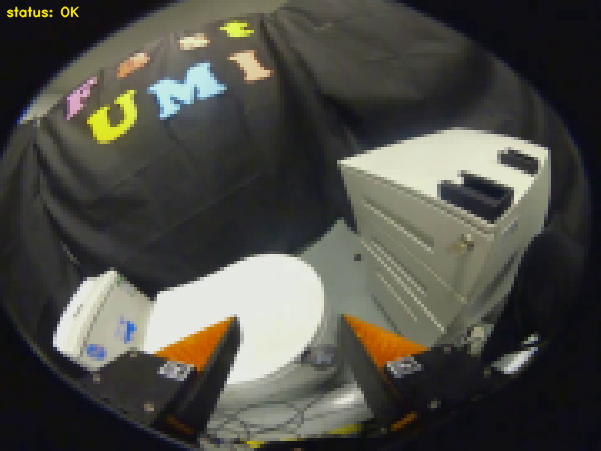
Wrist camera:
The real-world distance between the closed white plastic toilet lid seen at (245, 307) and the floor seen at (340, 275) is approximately 0.742 m.
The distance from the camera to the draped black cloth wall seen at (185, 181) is 0.886 m.
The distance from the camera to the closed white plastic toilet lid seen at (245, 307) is 0.384 m.
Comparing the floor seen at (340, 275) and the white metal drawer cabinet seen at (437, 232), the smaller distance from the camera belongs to the white metal drawer cabinet.
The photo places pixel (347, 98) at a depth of 0.728 m.
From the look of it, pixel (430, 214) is 0.216 m from the camera.
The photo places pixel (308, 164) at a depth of 1.143 m.
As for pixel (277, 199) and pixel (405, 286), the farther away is pixel (277, 199).
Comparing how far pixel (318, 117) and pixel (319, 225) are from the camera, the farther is pixel (319, 225).
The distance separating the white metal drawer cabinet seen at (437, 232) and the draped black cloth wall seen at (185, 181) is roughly 1.048 m.
